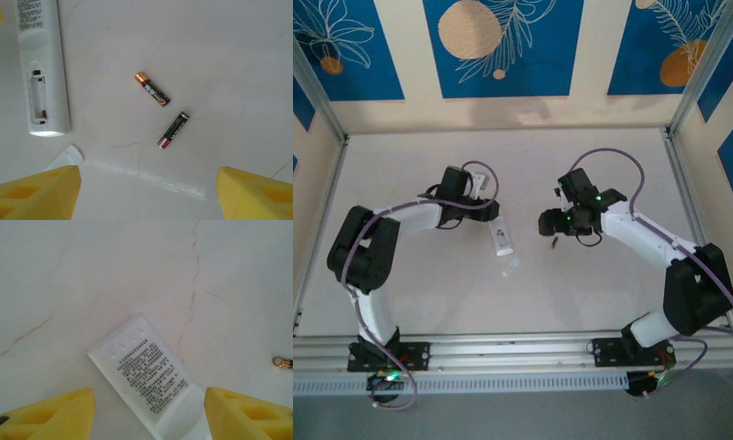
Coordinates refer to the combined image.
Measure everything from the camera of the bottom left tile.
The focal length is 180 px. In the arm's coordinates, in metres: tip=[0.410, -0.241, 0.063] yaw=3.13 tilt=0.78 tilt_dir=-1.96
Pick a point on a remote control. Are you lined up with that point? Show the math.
Remote control: at (149, 378)
Spot straight below the gripper: (136, 393)
Gap right in the picture ≈ 0.009 m
Gap up in the picture ≈ 0.009 m
Picture right, in the arm's axes = (cos(yaw), sin(yaw)) = (cos(3.13), sin(3.13)) = (-1.000, 0.012)
Picture up, in the arm's axes = (-sin(yaw), cos(yaw)) = (-0.012, -1.000)
Move = gap right · picture right + gap up · picture up = 0.009 · (-1.000, 0.012) + 0.009 · (-0.012, -1.000) = (-0.009, -0.009) m
Goal = tip + move = (0.410, -0.241) + (-0.009, -0.009) = (0.401, -0.250) m
Distance to move = √((-0.009)² + (-0.009)²) = 0.013 m
Lined up (within 0.02 m)? 0.013 < 0.02, so yes
